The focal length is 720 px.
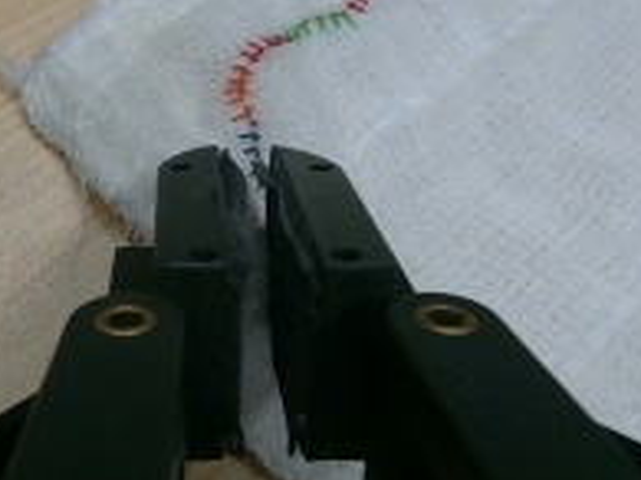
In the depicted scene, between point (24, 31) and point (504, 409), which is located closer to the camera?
point (504, 409)

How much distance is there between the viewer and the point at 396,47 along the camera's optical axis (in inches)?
5.60

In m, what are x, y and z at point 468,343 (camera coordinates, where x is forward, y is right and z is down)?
(0.074, 0.014, 0.010)

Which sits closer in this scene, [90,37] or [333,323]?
[333,323]

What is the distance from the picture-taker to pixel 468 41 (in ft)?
0.49

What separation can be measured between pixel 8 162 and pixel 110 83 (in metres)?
0.02

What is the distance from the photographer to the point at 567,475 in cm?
5.9

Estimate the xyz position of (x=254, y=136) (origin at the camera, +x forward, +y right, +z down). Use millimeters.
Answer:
(110, -10, -16)

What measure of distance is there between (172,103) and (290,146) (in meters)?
0.02

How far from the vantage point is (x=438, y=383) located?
2.68 inches

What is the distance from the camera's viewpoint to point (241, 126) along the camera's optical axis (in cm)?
11.0

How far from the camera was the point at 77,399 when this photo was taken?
6.0cm

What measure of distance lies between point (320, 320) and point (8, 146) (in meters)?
0.06

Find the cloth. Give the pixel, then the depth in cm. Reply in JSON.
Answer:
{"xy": [553, 133], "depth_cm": 14.6}

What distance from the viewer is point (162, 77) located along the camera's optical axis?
111 millimetres

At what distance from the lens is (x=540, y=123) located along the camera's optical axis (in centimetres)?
14.6

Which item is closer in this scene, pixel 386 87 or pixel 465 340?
pixel 465 340
